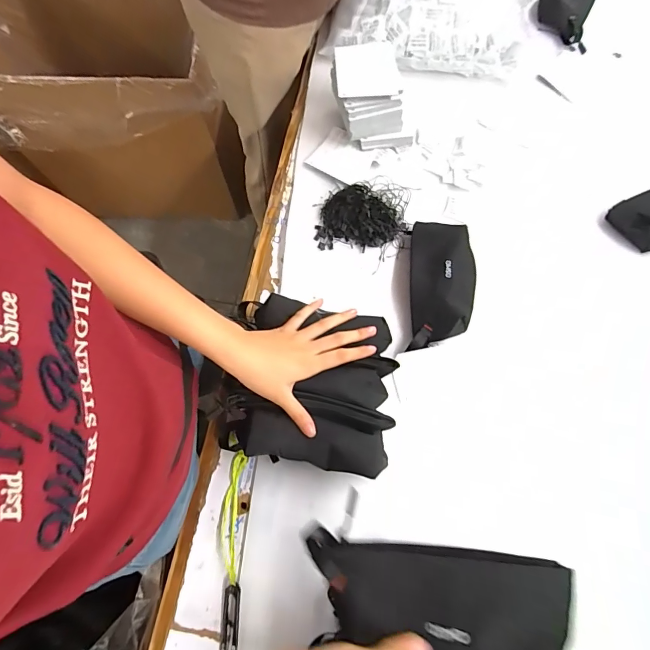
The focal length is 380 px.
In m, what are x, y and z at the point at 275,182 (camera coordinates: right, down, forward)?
(-0.083, -0.241, 0.650)

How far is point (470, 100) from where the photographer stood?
28.53 inches

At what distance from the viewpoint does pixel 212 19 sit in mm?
660

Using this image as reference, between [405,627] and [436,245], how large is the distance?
0.46m

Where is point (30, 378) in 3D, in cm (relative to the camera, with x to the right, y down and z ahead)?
(-15.3, 2.8, 20.0)

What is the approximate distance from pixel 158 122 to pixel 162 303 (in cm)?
87.2

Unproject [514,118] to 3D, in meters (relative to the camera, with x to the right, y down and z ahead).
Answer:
(0.355, -0.386, 0.721)

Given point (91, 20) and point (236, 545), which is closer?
point (236, 545)

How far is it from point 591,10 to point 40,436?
3.766 ft

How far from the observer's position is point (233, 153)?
44.32 inches

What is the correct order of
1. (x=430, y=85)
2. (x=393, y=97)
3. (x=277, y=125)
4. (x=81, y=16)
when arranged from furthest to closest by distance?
(x=81, y=16) > (x=277, y=125) > (x=430, y=85) > (x=393, y=97)

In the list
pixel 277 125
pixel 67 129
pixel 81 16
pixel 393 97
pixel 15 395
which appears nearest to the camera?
pixel 15 395

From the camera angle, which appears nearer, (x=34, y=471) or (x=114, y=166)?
(x=34, y=471)

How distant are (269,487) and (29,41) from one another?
57.82 inches

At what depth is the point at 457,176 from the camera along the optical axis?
0.66 m

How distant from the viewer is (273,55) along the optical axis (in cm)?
70.8

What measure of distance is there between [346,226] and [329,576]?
18.03 inches

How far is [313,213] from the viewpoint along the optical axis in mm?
624

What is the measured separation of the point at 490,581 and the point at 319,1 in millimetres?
825

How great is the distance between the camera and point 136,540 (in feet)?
1.15

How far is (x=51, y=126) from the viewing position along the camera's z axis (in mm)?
1044

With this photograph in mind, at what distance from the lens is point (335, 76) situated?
618mm

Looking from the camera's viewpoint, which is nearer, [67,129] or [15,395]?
[15,395]
